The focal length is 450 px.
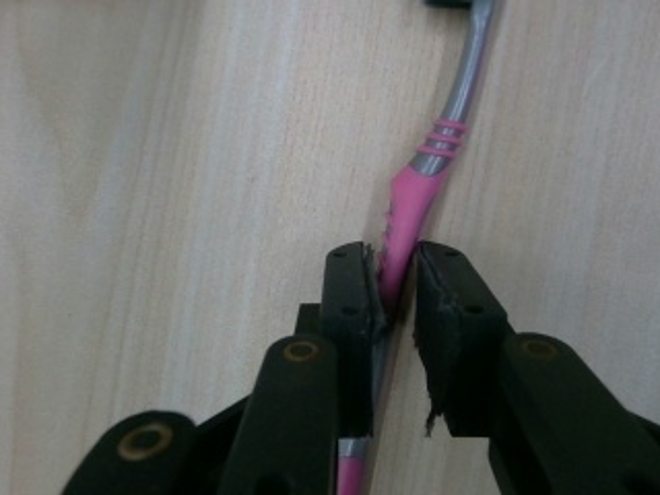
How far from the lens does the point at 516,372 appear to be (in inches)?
2.47

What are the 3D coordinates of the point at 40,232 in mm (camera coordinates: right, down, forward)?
(-80, -4, 128)

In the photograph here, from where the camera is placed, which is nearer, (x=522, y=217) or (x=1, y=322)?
(x=522, y=217)

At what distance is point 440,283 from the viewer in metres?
0.080

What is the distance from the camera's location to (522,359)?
2.56 inches

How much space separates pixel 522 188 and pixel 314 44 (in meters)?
0.064

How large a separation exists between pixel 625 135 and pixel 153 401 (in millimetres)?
139

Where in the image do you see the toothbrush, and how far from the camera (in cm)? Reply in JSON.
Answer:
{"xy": [419, 180], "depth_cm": 10.7}

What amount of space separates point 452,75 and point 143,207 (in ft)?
0.287

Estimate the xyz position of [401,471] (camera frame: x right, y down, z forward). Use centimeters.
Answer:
(1.9, 5.8, 11.4)

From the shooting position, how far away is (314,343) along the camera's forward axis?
0.235 feet

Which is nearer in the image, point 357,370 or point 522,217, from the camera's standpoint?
point 357,370

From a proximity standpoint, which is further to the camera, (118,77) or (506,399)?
(118,77)

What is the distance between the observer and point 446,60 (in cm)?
11.0

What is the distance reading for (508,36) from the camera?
10.7cm

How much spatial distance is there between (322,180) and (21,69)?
8.9 centimetres

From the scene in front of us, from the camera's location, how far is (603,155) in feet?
0.344

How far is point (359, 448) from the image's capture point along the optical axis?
0.375ft
